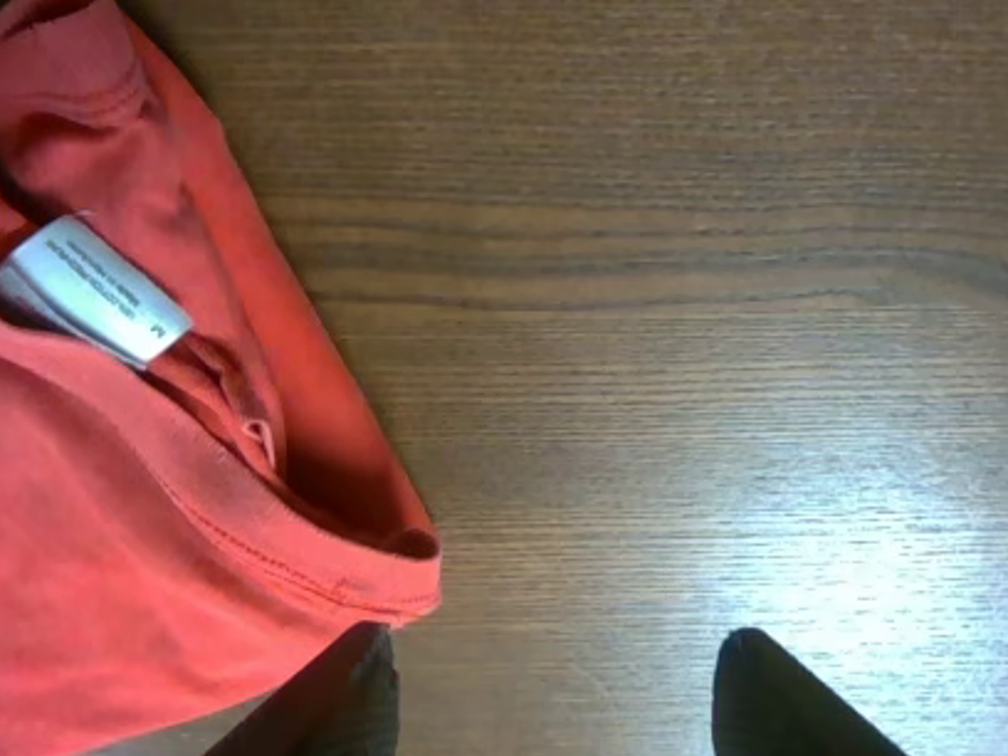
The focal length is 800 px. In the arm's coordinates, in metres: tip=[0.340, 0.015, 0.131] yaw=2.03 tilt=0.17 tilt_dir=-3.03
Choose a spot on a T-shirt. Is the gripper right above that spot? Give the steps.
T-shirt: pixel (92, 532)
Where the gripper would land: (527, 361)
Offset right in the picture ≈ -0.125 m
Offset up in the picture ≈ -0.046 m
Picture right, in the arm's axes = (cos(yaw), sin(yaw)) = (cos(2.03), sin(2.03)) = (-0.443, 0.896)
Picture up, in the arm's axes = (-sin(yaw), cos(yaw)) = (-0.896, -0.443)
Move = offset right × picture right + offset up × picture up = -0.125 × (-0.443, 0.896) + (-0.046) × (-0.896, -0.443) = (0.097, -0.092) m
New position = tip + move = (0.340, 0.015) + (0.097, -0.092) = (0.437, -0.077) m
Distance to move = √(0.097² + (-0.092)²) = 0.134 m
Lined up (within 0.02 m)? 0.134 ≥ 0.02, so no
